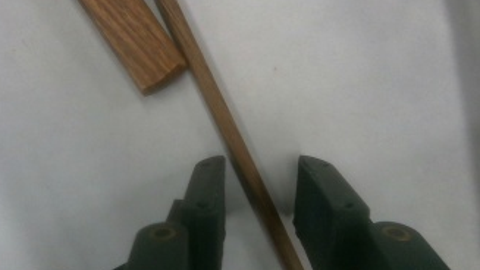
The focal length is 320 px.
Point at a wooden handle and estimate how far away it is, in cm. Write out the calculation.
Location: (150, 56)
Endpoints: (108, 40), (150, 11)
Size in pixels = √((150 - 108)² + (40 - 11)²) = 51 px
True size ≈ 1.5 cm
Distance = focal length × true size / size in pixels = 320 × 1.5 / 51 = 9.4 cm
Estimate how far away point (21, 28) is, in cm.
10.1
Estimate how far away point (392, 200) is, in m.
0.114
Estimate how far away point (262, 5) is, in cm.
10.2
